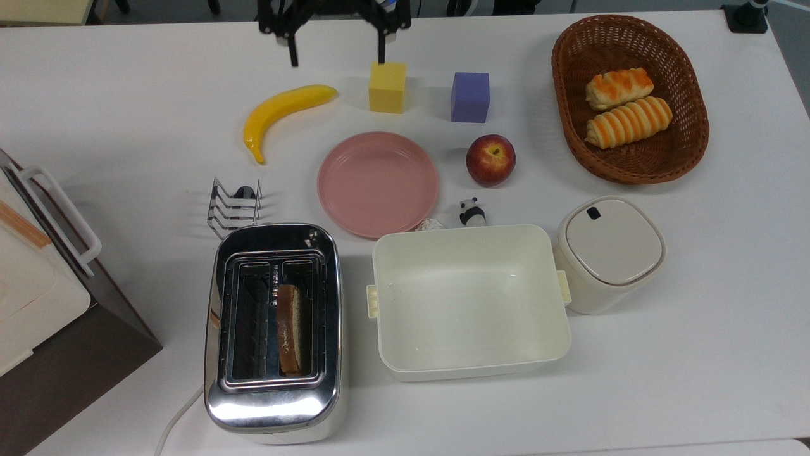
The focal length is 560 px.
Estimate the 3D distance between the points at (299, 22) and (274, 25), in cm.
2.8
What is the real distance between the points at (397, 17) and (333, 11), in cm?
6.4
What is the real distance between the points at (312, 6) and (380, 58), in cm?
9.7
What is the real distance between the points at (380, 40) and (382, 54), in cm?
1.8
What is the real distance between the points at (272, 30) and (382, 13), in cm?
11.3
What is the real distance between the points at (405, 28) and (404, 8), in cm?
2.3
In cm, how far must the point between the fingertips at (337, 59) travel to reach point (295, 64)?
4.7
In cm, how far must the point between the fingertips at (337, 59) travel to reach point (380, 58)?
4.8
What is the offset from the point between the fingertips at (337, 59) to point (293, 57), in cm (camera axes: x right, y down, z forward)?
-4.3, 0.4, -2.2
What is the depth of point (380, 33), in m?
0.58
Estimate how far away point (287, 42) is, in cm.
57.9
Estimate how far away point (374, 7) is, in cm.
56.2
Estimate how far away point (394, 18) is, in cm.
57.4
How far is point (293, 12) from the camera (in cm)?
55.1
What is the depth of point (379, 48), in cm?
59.3
